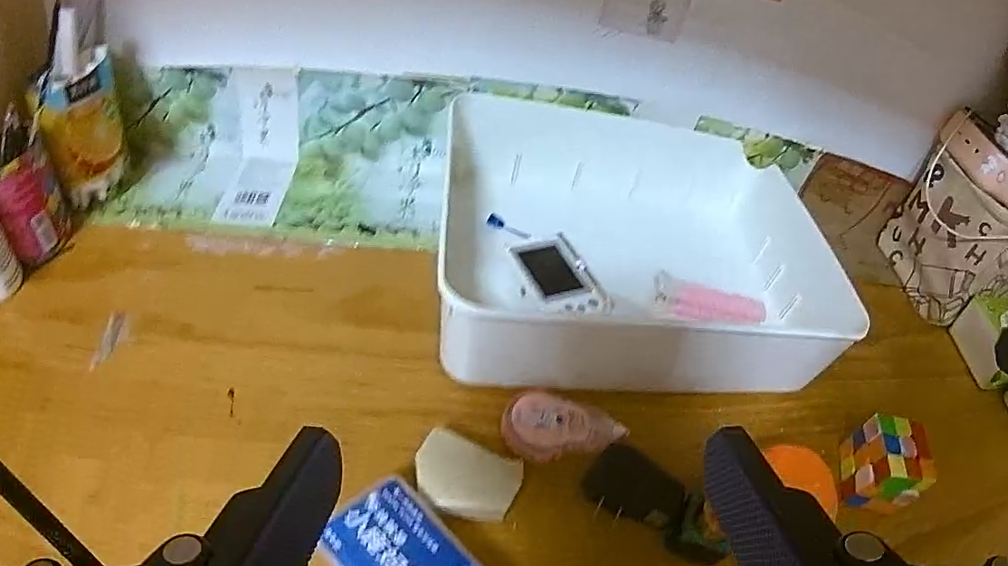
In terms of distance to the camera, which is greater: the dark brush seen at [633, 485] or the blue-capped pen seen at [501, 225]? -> the blue-capped pen
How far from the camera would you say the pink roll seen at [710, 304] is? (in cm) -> 42.9 cm
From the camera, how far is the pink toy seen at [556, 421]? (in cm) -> 32.8 cm
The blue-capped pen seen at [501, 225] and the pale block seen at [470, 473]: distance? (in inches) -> 9.1 in
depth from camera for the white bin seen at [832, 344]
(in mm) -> 341 mm
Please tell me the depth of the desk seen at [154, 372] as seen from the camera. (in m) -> 0.307 m
